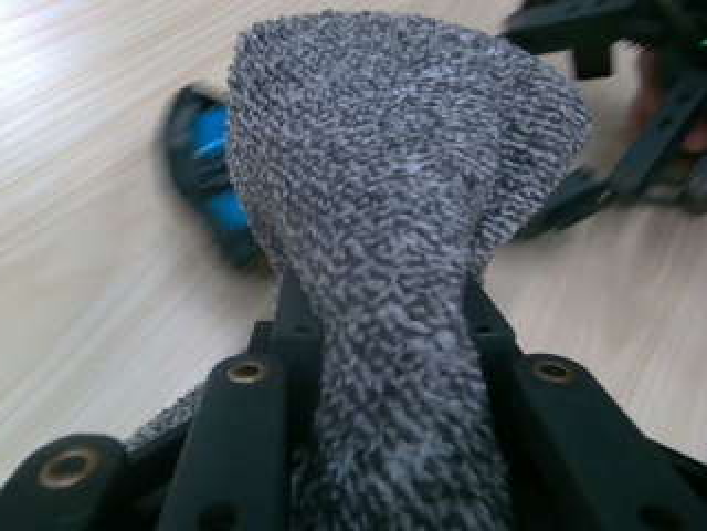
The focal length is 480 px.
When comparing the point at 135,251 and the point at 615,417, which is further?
the point at 135,251

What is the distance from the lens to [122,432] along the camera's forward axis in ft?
0.46

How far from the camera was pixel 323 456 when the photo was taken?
0.07m

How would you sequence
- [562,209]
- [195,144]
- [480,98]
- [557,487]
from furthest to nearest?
[562,209]
[195,144]
[480,98]
[557,487]

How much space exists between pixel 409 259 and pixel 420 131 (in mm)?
30

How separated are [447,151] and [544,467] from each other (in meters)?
0.06

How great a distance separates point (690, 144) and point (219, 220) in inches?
6.58

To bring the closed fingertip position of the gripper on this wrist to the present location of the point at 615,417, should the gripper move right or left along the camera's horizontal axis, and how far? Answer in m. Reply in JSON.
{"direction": "right", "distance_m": 0.030}

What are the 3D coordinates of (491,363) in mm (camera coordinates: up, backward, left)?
(-16, -77, -22)

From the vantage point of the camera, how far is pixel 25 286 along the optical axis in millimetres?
155

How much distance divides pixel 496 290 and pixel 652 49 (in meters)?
0.11

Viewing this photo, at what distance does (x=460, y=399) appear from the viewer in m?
0.07

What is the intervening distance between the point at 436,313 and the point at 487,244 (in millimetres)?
38

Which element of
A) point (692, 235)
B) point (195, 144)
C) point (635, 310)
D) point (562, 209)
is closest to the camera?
point (195, 144)

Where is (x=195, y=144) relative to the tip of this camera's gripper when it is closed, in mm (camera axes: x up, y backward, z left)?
(49, -48, 57)

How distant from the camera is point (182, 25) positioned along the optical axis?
23.8 cm

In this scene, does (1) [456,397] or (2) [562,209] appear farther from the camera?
(2) [562,209]

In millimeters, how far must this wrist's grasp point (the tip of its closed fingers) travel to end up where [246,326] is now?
68

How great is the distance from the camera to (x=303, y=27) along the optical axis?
0.381ft

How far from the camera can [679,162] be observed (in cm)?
17.5

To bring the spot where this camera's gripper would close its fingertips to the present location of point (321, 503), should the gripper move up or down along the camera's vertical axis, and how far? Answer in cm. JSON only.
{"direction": "down", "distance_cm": 2.5}

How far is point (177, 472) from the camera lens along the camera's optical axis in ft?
0.17

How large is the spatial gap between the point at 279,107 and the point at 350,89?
0.01 metres

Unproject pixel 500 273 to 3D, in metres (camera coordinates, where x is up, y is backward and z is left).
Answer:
(-0.003, -0.203, -0.061)

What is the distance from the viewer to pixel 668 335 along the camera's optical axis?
0.21 m

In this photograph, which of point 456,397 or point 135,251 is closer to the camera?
point 456,397

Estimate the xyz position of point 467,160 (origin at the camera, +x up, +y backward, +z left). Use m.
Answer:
(0.020, -0.094, -0.022)
